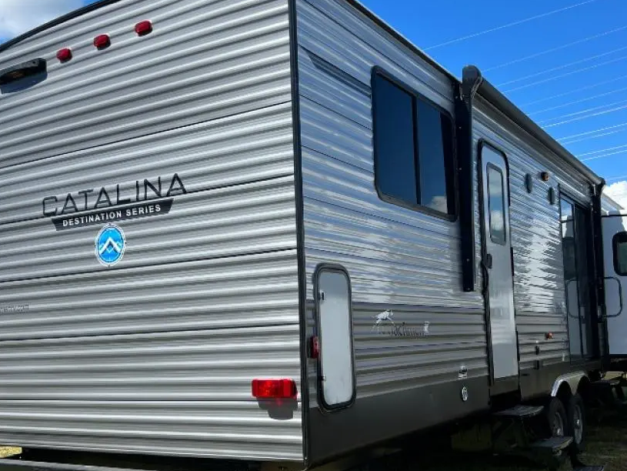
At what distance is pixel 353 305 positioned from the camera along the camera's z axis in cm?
410

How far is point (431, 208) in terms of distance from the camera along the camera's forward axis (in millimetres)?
5219

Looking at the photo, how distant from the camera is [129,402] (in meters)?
4.30

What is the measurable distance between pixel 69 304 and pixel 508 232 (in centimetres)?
357

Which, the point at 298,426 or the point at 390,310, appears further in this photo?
the point at 390,310

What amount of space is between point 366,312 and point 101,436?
166 cm

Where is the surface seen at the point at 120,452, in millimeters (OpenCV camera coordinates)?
(-1074, 1205, 4295)

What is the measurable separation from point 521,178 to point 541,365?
170 cm

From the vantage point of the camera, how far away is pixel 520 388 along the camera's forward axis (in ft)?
20.9

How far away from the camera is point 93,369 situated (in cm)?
448

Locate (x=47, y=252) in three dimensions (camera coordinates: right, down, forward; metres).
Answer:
(-1.62, 0.11, 4.76)

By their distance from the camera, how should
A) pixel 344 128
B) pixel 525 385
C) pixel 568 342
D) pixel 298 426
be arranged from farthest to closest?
pixel 568 342 > pixel 525 385 > pixel 344 128 > pixel 298 426

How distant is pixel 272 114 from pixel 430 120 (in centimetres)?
183

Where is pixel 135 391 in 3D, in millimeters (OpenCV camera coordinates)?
(-988, 863, 4288)

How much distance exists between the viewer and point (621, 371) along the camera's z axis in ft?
32.3

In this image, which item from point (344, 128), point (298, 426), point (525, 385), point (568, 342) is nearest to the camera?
point (298, 426)

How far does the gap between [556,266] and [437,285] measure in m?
3.21

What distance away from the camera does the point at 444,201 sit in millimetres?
5435

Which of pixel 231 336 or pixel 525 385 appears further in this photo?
pixel 525 385

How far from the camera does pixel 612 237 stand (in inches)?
378

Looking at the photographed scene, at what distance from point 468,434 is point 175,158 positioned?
11.0 ft

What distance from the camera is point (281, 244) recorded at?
3.79 metres
